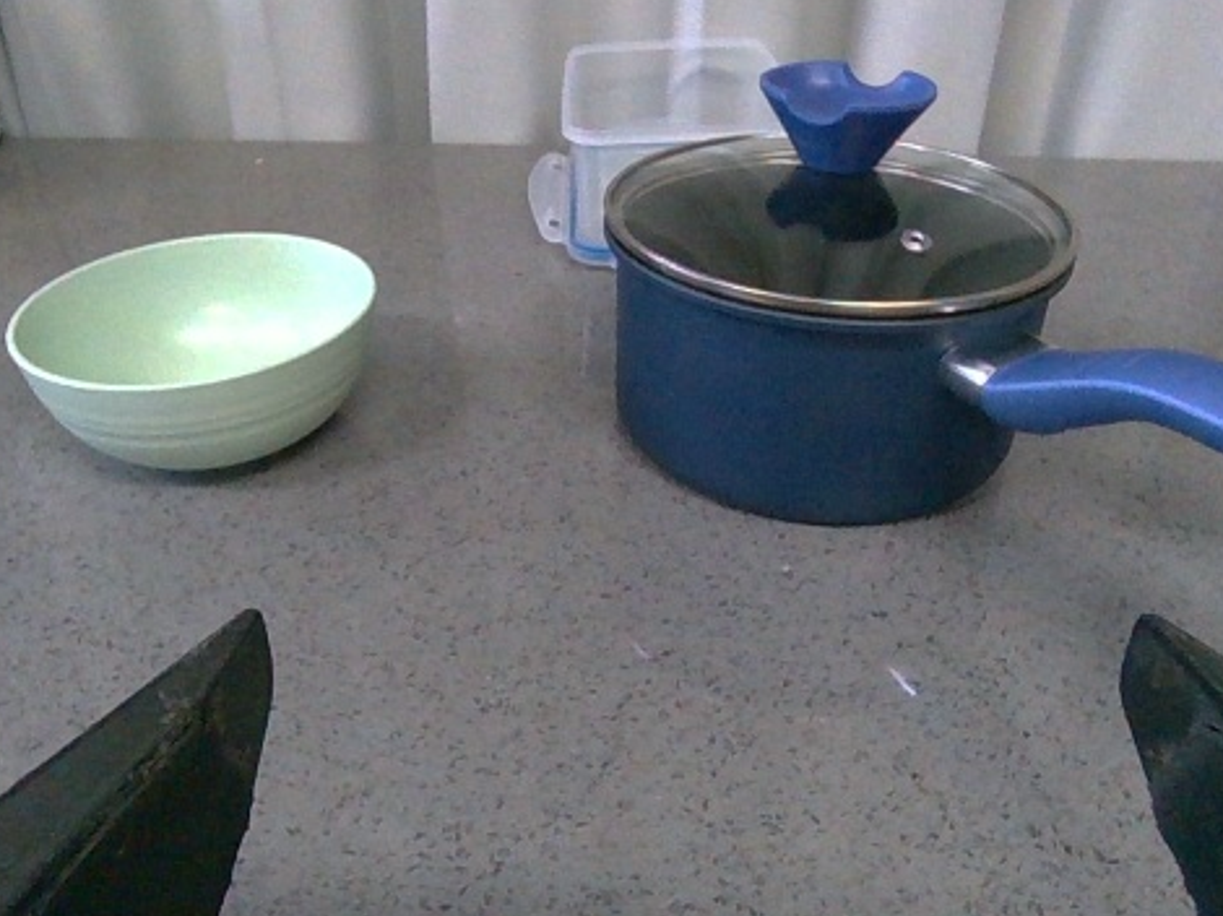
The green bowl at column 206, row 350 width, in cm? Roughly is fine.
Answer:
The true width of the green bowl at column 206, row 350 is 12 centimeters.
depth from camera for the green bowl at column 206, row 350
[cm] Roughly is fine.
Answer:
From where the picture was taken, the green bowl at column 206, row 350 is about 45 centimeters away.
